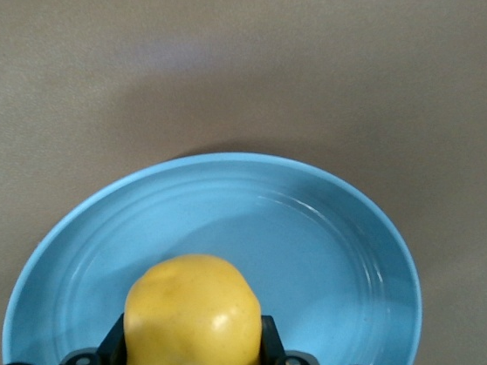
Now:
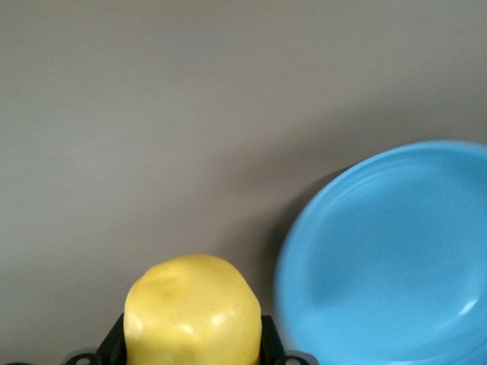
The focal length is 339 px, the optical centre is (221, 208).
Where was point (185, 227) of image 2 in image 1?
out of view
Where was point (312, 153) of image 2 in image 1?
[49, 177]
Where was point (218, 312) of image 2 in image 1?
moved
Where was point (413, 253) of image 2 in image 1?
hidden
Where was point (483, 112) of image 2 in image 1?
[302, 97]
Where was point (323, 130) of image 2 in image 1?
[57, 138]
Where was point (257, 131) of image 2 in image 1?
out of view
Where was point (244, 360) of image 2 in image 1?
moved
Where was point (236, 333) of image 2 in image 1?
moved
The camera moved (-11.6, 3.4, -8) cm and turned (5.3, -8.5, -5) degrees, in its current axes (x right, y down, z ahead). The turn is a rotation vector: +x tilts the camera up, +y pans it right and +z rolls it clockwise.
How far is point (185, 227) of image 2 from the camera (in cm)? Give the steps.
In image 1: out of view, so can't triangulate
Estimated depth ≈ 25.2 cm
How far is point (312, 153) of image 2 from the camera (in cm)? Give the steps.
In image 1: (49, 177)
Lens distortion: small
Without the rotation = (49, 177) rotated by (-5.3, 8.5, 5) degrees = (111, 198)
Parallax in x = 111 - 312 = -201 px
Pixels from centre = 111 - 221 = -110 px
Depth = (focal length · move right - pixels from centre · move ahead) / parallax = (339 · (-11.6) - (-110) · (-8)) / (-201) = (-3932.4 - 880) / (-201) = -4812.4 / (-201) = 23.9 cm
